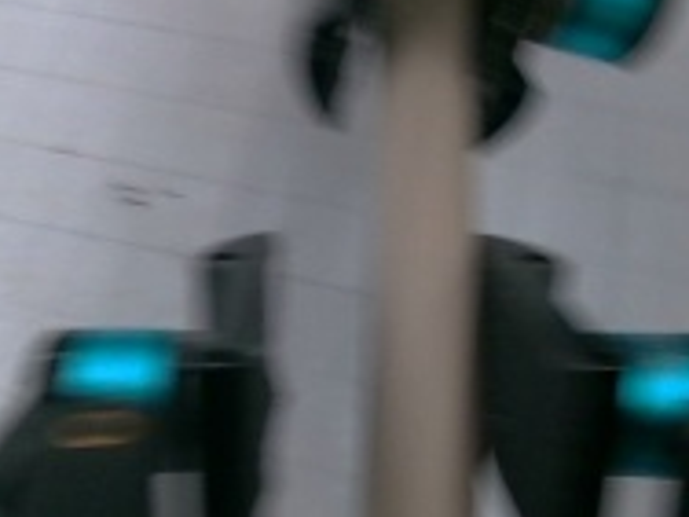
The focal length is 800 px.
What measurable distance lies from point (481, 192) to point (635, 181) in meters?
0.036

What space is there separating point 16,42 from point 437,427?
166mm

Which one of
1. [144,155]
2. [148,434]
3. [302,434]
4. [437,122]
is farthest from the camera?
[144,155]

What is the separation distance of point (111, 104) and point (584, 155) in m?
0.115

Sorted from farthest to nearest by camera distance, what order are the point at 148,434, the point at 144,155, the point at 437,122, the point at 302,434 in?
the point at 144,155 > the point at 302,434 > the point at 437,122 > the point at 148,434

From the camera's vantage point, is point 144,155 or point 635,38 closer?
point 635,38

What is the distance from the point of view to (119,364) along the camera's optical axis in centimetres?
7.3

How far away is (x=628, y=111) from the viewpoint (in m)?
0.197

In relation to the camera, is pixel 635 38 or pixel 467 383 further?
pixel 635 38

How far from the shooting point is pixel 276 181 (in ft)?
0.614

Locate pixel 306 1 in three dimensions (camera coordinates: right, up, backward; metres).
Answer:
(-0.010, 0.066, -0.206)

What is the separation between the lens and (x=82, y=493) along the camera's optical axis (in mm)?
60

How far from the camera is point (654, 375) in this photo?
0.072 metres

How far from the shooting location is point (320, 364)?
0.172 m

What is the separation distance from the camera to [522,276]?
88 mm

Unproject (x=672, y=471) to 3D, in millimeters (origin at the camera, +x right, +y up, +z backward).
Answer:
(28, -18, -69)

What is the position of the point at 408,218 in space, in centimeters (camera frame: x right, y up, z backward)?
(0.7, 0.5, -9.1)

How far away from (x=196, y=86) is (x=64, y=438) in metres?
0.142

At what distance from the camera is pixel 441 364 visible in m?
0.085

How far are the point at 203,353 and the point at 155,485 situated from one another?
1.5 cm

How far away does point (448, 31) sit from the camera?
10.2 centimetres

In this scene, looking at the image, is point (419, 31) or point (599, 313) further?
point (599, 313)
